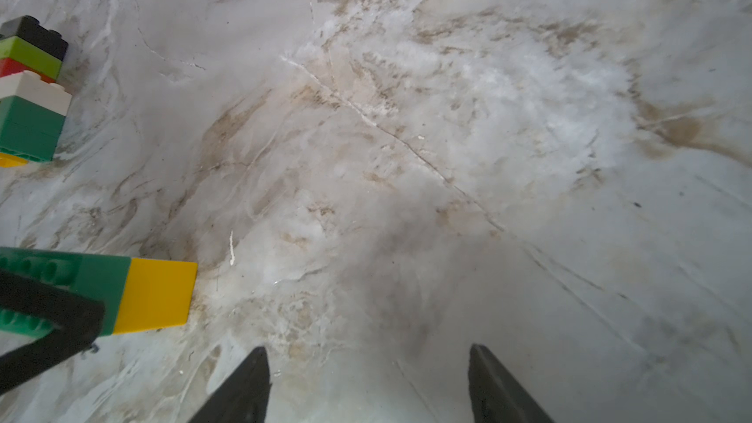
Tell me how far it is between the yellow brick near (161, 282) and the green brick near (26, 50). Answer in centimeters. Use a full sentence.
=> Going straight from the yellow brick near (161, 282) to the green brick near (26, 50) covers 26.5 cm.
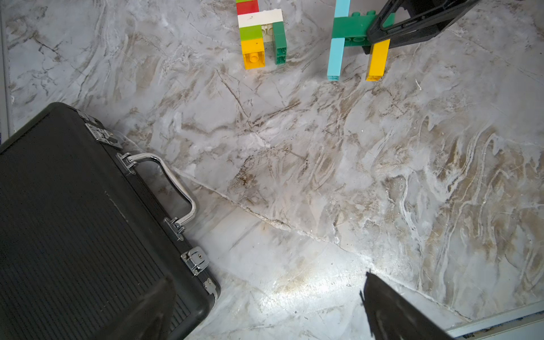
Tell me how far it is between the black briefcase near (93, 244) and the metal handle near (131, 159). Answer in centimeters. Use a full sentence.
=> Going straight from the black briefcase near (93, 244) to the metal handle near (131, 159) covers 10.5 cm.
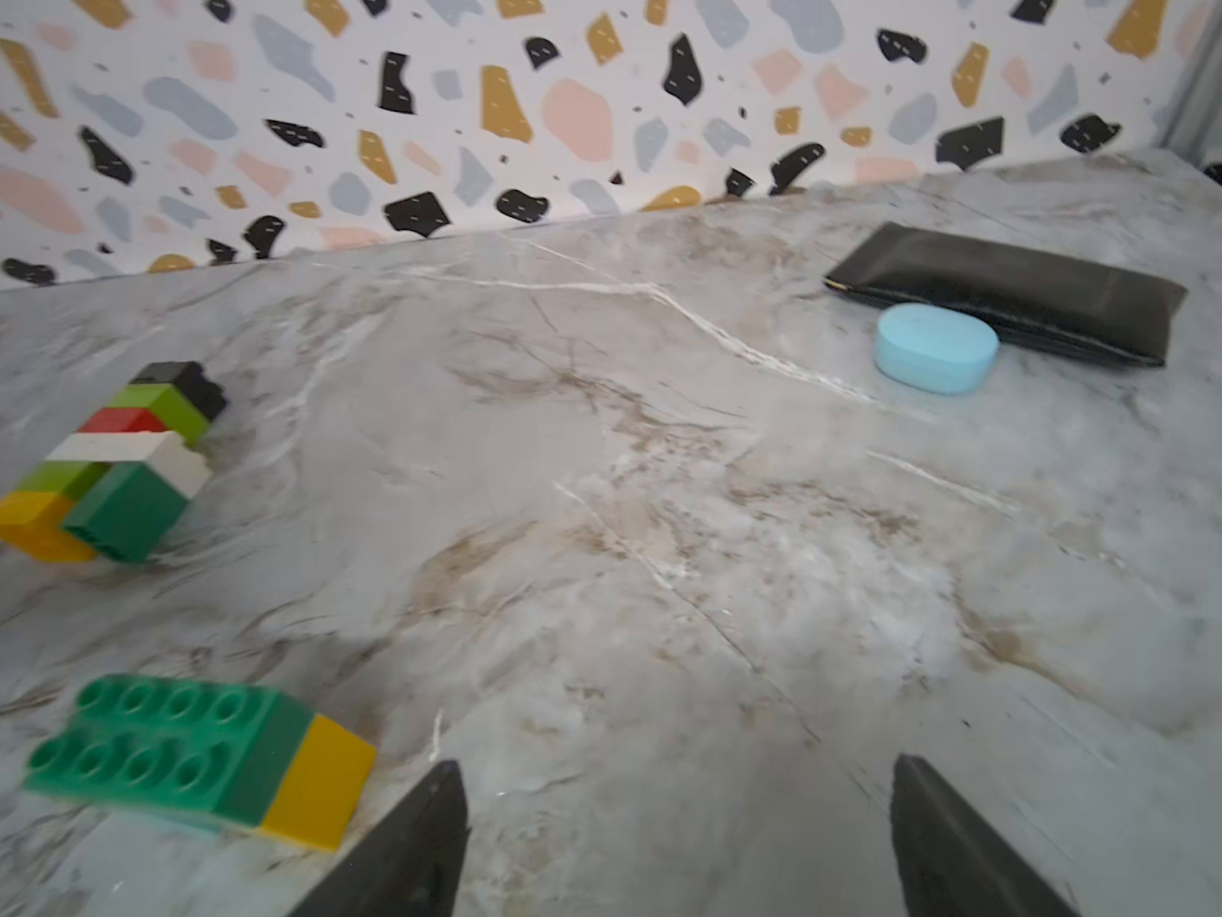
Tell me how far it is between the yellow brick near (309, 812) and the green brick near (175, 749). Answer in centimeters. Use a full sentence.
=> Going straight from the yellow brick near (309, 812) to the green brick near (175, 749) covers 4.2 cm.
